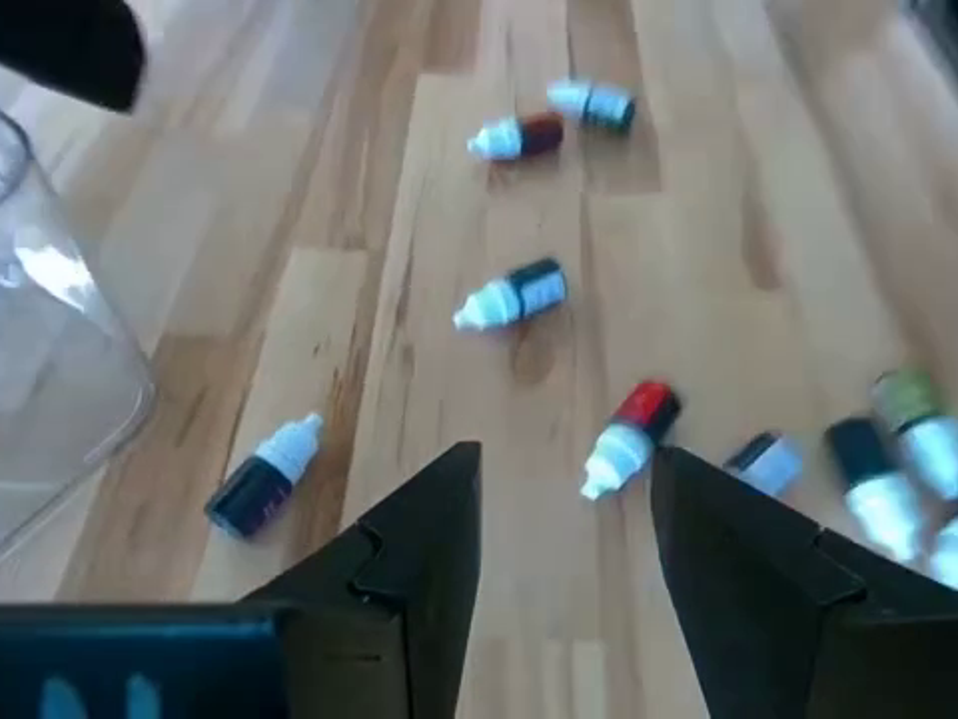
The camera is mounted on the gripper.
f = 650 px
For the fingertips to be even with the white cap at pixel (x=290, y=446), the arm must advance 4.1 inches.
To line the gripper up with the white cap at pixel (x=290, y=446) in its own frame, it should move 3.5 inches to the left and 1.9 inches down.
